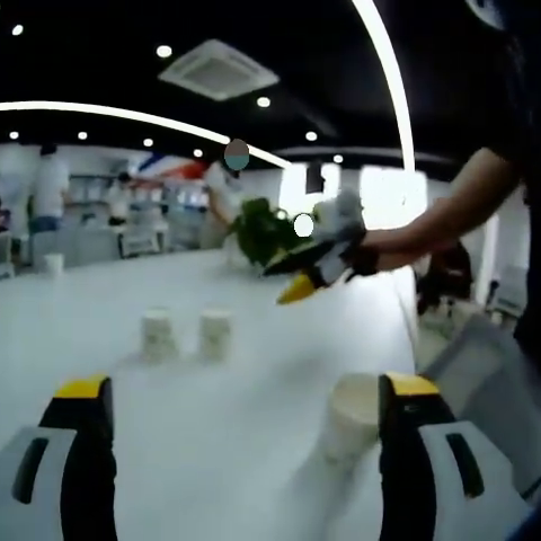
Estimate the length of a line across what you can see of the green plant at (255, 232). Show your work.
Actual span ≈ 21.6 cm
Edges: (238, 243), (286, 214)
Span in the image = √((286 - 238)² + (243 - 214)²) = 56 px
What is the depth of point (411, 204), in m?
3.936
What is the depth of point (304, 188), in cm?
235.3
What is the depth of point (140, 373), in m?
0.331
